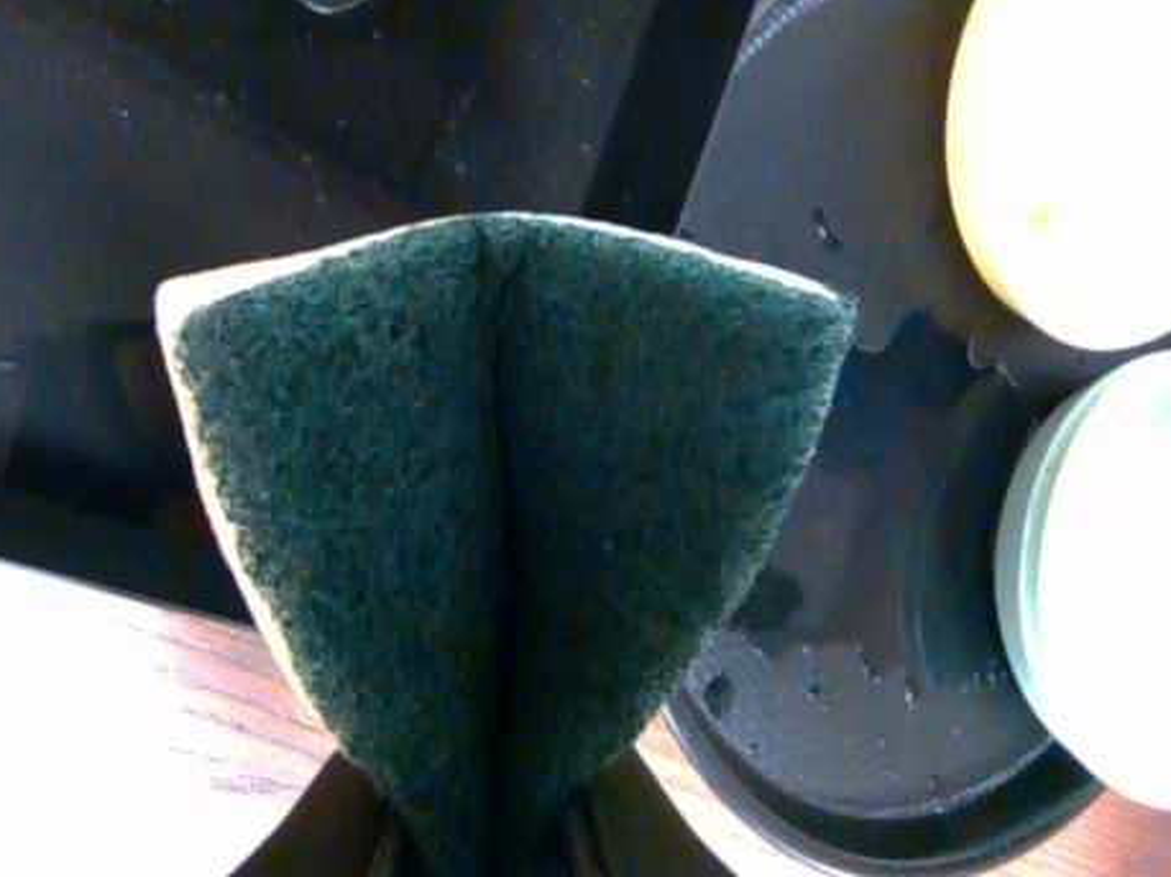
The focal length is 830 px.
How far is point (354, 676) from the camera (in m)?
0.068
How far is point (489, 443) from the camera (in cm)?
7.9
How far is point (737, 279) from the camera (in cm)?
7.0
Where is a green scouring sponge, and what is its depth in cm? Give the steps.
Location: (507, 395)
Edge pixels: (484, 219), (605, 768)
Size in pixels = sqrt((605 - 484)**2 + (768 - 219)**2) = 562 px
Actual size ~ 5.1 cm
Distance = focal length * actual size / size in pixels = 830 * 5.1 / 562 = 7.5 cm
